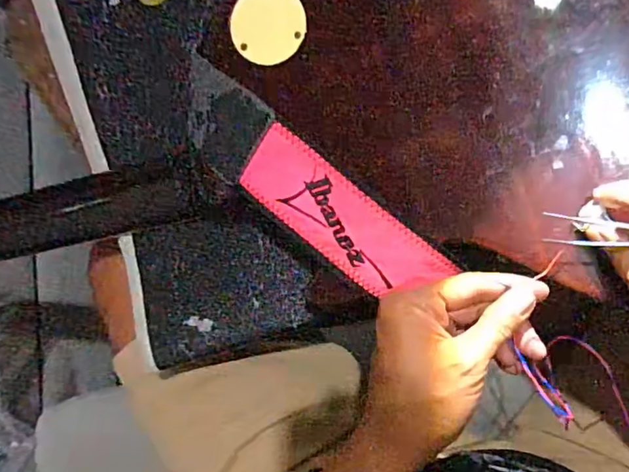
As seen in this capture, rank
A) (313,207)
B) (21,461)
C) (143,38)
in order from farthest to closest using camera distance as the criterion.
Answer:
(21,461), (143,38), (313,207)

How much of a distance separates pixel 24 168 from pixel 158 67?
1.596 ft

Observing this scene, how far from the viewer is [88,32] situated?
1.544 ft

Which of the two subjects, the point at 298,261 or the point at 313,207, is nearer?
the point at 313,207

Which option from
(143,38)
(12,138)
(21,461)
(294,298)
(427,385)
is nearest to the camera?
(427,385)

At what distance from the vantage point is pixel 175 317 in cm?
42.0

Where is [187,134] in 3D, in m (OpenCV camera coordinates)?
(-0.097, -0.079, 0.450)

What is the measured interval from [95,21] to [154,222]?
16.9 cm

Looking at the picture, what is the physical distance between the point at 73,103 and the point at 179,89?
3.44 inches

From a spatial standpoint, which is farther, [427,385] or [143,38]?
[143,38]

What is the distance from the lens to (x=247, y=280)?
41.7 centimetres

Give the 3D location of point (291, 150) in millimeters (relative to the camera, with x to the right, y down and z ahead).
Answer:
(-12, -54, 347)

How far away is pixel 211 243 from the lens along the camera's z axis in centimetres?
42.8

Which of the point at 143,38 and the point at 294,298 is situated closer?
the point at 294,298

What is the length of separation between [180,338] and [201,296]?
0.114 feet

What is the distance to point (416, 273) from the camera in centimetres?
33.0

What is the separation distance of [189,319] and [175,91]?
181 millimetres

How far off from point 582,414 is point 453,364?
243 millimetres

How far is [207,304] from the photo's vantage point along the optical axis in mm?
416

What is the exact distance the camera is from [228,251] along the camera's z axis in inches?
16.74

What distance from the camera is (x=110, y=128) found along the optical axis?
0.466m

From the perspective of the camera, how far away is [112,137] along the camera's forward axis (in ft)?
1.525

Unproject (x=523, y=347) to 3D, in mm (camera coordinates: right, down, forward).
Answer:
(126, 68, 296)
